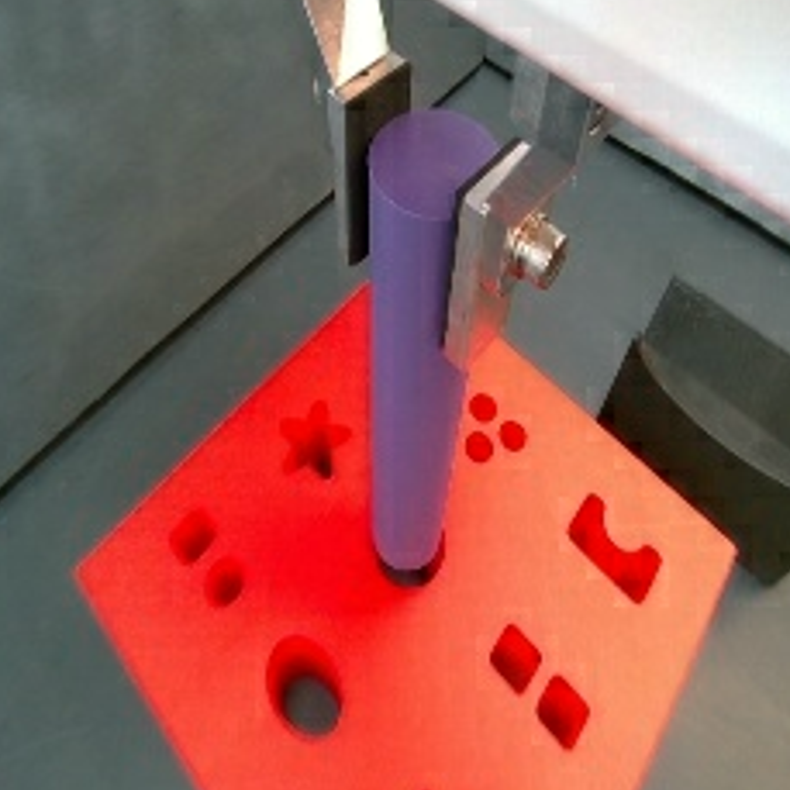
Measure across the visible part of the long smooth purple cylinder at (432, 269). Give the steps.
True size ~ 15.2 cm
Endpoints: (432, 112), (432, 557)
Size in pixels = 557 - 112 = 445 px
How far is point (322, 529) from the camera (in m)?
0.263
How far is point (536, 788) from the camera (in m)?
0.215
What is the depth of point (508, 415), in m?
0.296
